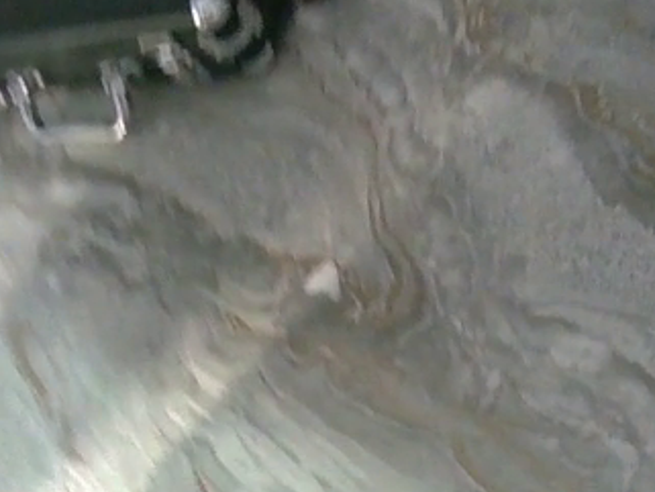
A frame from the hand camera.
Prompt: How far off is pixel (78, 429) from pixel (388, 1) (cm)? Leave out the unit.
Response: 29.4

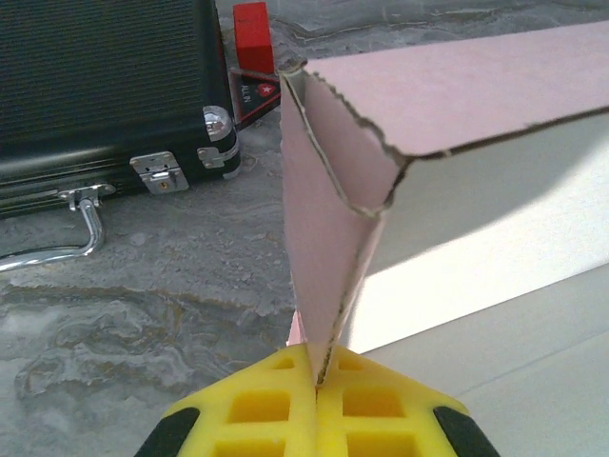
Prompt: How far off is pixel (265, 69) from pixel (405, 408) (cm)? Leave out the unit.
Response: 32.0

